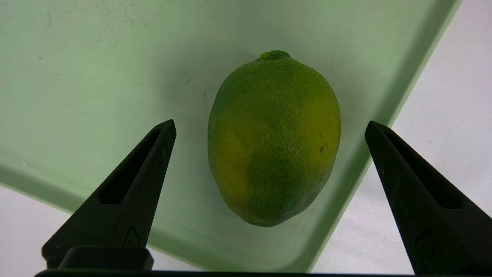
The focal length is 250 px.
1. How wide is the green citrus fruit from the gripper's point of view (centimeters)? No need to be exact. Reply in plain English.
The span of the green citrus fruit from edge to edge is 6 centimetres.
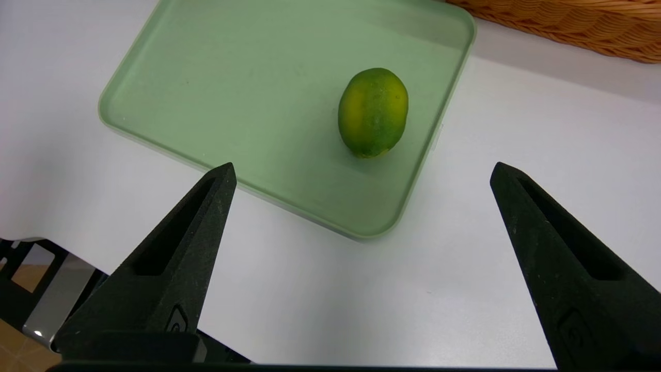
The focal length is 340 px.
2. How wide is the green lime from the gripper's point of view (centimeters)? No need to be exact. Reply in plain English.
The span of the green lime from edge to edge is 6 centimetres.
